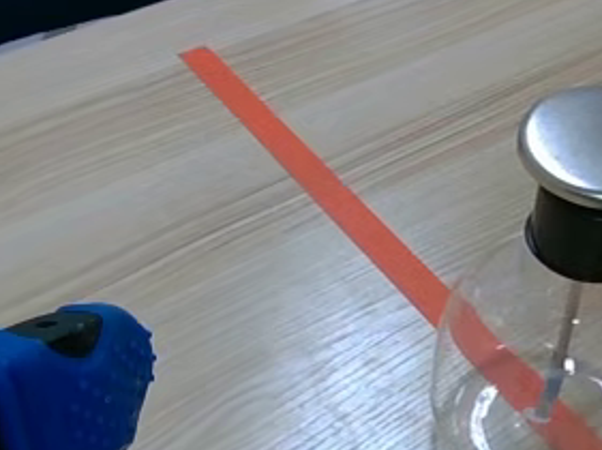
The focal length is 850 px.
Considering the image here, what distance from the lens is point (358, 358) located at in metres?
0.36

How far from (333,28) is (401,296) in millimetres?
222

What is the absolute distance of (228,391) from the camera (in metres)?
0.36

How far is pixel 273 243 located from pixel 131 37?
20.2 centimetres

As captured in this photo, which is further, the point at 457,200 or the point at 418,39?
the point at 418,39

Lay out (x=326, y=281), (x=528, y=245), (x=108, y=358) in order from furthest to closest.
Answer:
(x=326, y=281), (x=528, y=245), (x=108, y=358)

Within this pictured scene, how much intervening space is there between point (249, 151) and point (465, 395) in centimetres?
22.0

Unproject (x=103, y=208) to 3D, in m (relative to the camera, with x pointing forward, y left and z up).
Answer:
(0.439, 0.097, 0.007)

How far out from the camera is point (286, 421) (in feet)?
1.13

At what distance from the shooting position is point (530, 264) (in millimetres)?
258

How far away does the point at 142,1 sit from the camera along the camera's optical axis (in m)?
0.63

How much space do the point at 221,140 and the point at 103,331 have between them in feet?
1.23

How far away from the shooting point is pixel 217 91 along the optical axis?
502mm

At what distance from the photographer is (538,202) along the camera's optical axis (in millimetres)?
243

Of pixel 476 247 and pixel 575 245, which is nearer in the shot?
pixel 575 245

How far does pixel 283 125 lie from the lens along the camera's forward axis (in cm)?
47.7

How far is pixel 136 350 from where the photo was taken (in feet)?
0.35

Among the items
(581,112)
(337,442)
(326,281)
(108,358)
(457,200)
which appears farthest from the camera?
(457,200)

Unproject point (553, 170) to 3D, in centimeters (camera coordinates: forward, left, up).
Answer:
(22.3, -6.8, 1.5)

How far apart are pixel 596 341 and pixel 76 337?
0.659 feet

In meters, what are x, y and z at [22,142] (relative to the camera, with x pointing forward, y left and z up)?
(0.481, 0.147, 0.043)

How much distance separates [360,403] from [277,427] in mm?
36

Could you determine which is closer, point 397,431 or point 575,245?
point 575,245
